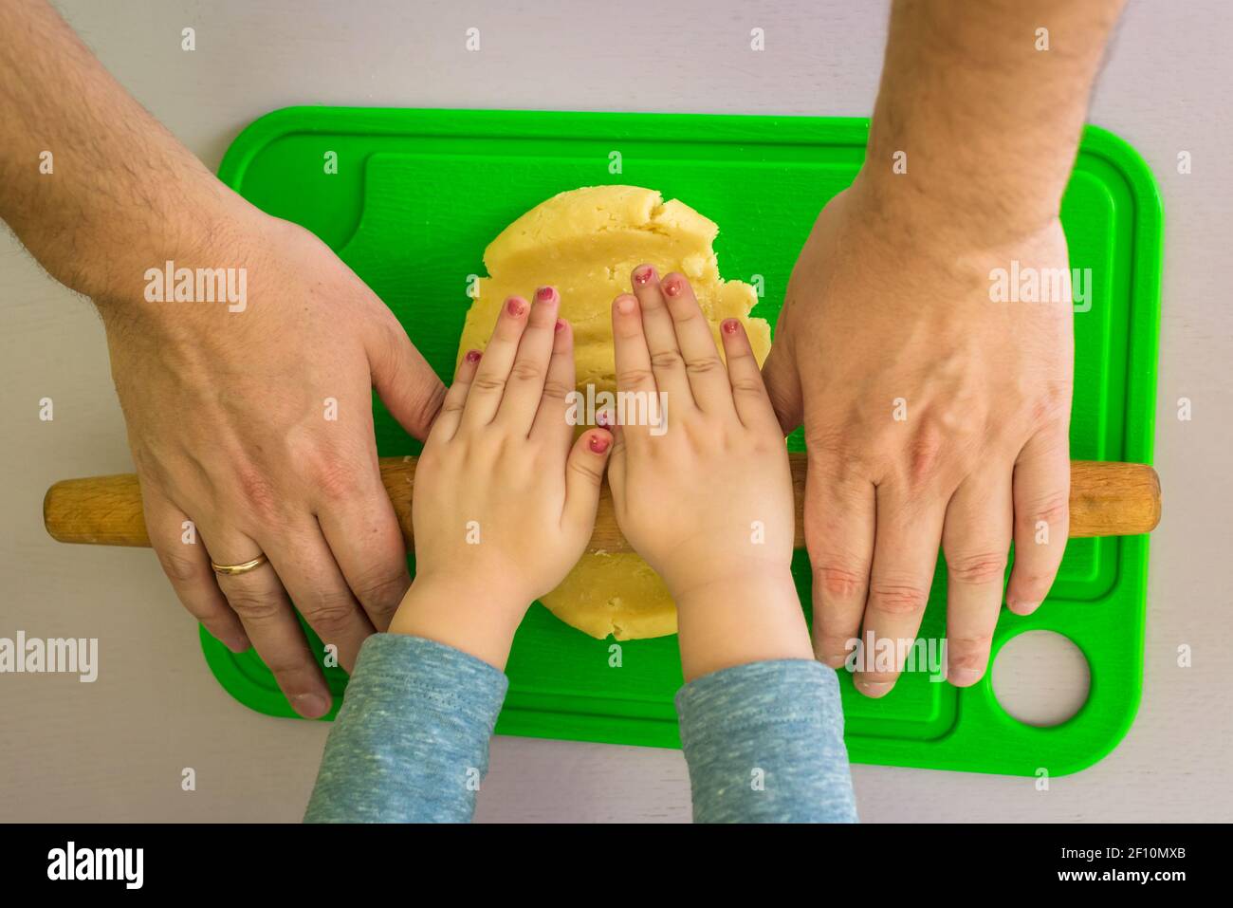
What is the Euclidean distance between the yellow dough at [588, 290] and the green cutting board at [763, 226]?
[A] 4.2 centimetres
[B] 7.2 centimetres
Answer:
[B]
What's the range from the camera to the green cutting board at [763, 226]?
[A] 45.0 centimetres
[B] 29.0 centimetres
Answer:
[A]
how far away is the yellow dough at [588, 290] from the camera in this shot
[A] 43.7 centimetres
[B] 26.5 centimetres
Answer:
[A]
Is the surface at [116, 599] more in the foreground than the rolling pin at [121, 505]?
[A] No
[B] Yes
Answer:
[A]
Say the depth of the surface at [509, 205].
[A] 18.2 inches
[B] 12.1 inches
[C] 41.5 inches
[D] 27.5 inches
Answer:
[A]
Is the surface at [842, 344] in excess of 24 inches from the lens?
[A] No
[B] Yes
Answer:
[A]
